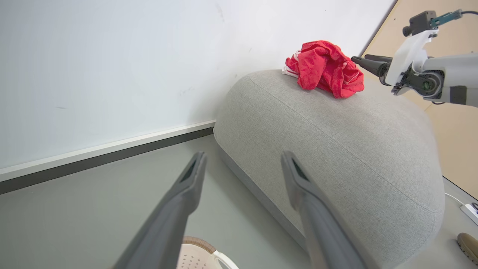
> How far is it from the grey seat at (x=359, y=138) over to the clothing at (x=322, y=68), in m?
About 0.19 m
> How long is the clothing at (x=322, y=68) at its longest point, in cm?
About 20 cm
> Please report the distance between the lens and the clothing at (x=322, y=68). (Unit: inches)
About 17 in
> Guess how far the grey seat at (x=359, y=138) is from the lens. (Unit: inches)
About 15 in
